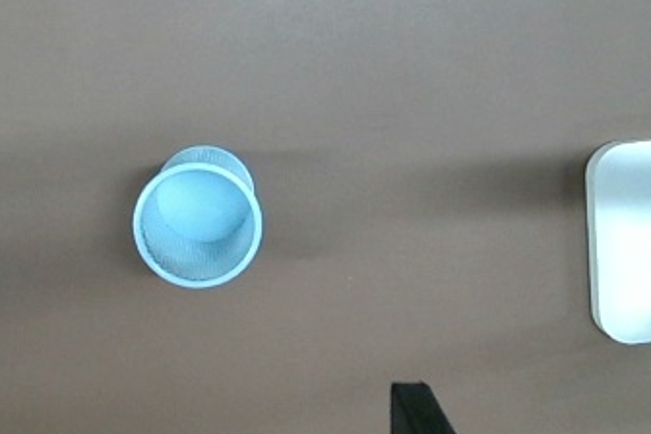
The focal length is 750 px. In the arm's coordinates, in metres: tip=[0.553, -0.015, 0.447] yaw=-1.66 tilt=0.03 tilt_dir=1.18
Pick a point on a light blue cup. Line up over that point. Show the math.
Light blue cup: pixel (196, 214)
Going straight down, the gripper lands at: (218, 140)
Offset right in the image ~ -0.017 m
Offset up in the image ~ -0.058 m
Image right, in the arm's axes = (cos(yaw), sin(yaw)) = (cos(-1.66), sin(-1.66)) = (-0.089, -0.996)
Image up, in the arm's axes = (-sin(yaw), cos(yaw)) = (0.996, -0.089)
Move = offset right * image right + offset up * image up = -0.017 * (-0.089, -0.996) + (-0.058) * (0.996, -0.089) = (-0.056, 0.022) m
Target = tip + move = (0.553, -0.015) + (-0.056, 0.022) = (0.497, 0.007) m
Distance to move = sqrt((-0.056)**2 + 0.022**2) = 0.060 m
Already lined up (within 0.02 m)? 0.060 >= 0.02, so no
